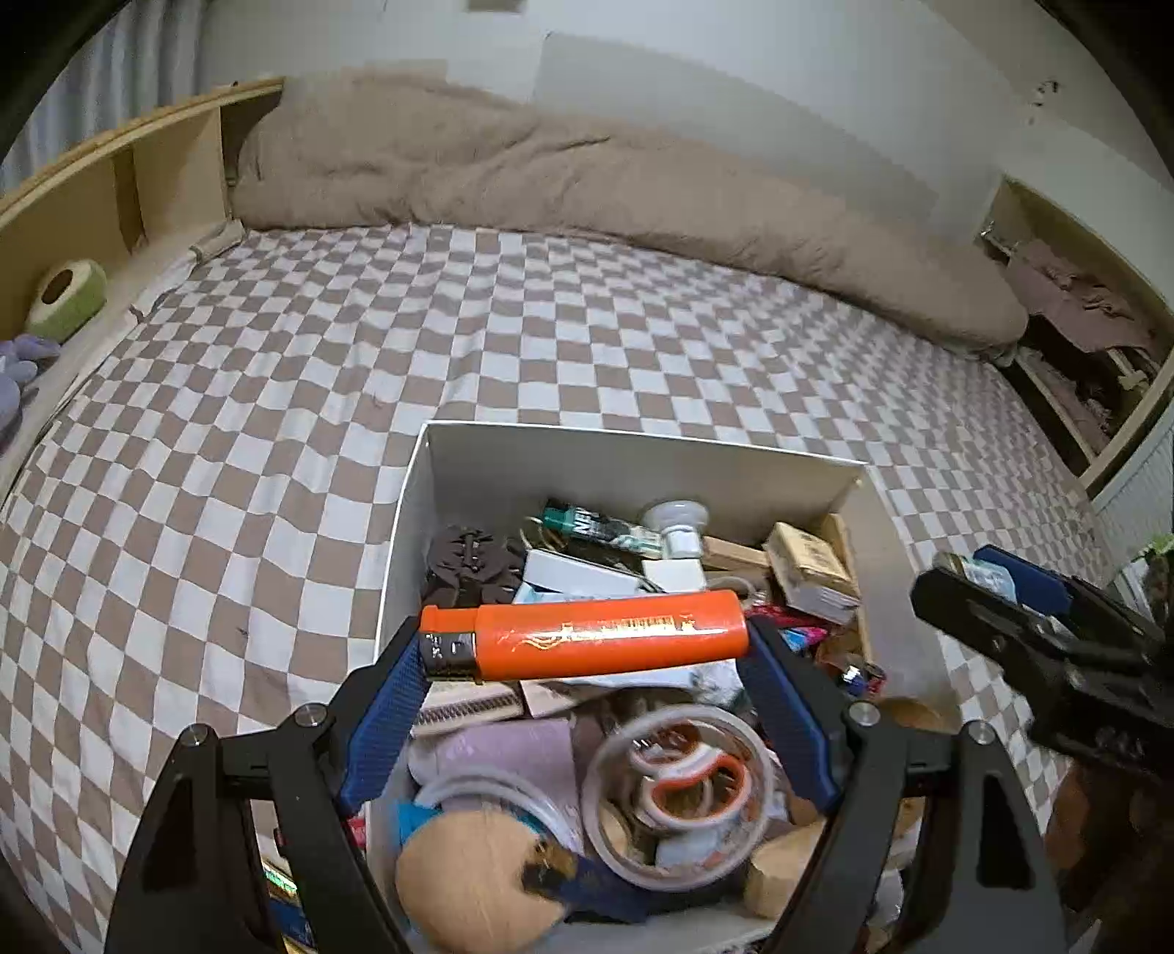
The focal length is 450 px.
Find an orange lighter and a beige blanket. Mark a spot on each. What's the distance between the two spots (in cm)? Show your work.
Orange lighter: at (593, 637), depth: about 10.3 cm
Beige blanket: at (360, 147), depth: about 51.4 cm
Difference in the image plane: about 73.7 cm
Depth difference = 51.4 - 10.3 = 41.1 cm
Distance = sqrt(difference in the image plane^2 + depth difference^2) = sqrt(73.7^2 + 41.1^2) = 84.4 cm
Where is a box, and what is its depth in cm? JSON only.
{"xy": [486, 475], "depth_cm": 27.1}
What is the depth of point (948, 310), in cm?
73.1
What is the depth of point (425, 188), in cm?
59.5
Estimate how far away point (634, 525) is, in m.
0.319
